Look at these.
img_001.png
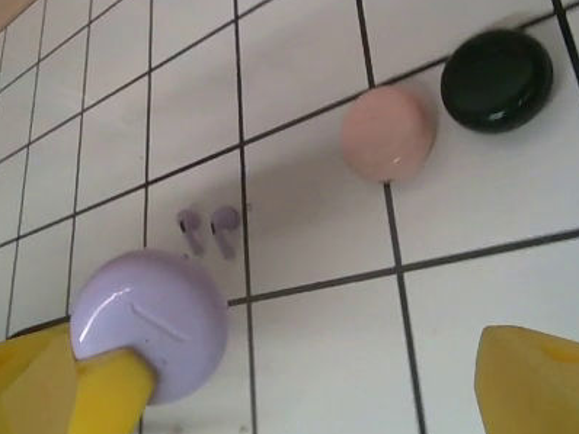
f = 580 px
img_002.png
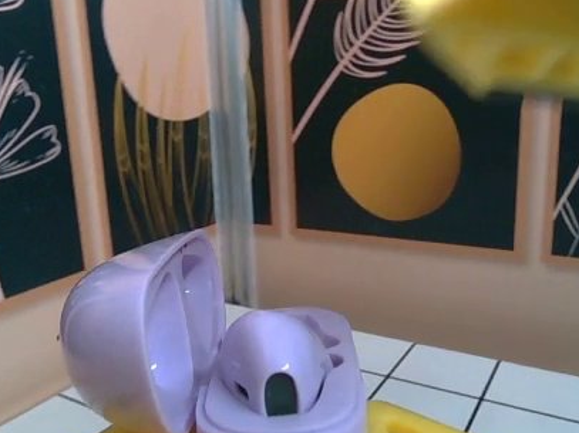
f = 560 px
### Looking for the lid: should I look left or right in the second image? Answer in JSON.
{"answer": "left"}

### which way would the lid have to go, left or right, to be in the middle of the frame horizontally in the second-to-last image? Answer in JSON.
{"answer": "left"}

